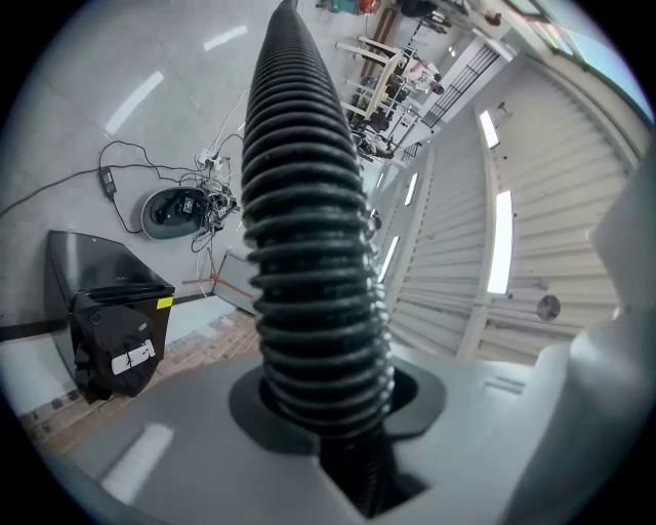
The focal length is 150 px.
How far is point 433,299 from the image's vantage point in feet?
7.007

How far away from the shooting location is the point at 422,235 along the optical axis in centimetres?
306.9

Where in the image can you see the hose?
(309, 227)

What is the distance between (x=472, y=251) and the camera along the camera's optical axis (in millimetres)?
1720

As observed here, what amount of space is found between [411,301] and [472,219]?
1.719 metres

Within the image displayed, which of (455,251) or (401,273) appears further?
(401,273)

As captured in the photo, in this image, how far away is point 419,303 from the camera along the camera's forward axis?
2389mm

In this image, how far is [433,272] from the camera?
237.3cm

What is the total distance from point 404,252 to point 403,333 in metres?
1.712

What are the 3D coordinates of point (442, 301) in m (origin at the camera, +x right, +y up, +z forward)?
(1.602, -0.578, 1.935)

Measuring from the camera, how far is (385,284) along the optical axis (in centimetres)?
353.9

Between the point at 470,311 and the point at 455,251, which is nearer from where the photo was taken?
the point at 470,311

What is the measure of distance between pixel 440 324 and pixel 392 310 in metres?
1.282

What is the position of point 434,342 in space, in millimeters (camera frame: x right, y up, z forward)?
(1388, -1099, 1740)

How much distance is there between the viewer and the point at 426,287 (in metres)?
2.384

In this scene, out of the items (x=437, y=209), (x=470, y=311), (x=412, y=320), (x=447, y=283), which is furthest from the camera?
(x=437, y=209)

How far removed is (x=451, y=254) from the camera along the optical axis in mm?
2096

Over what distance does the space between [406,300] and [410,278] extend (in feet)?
1.570
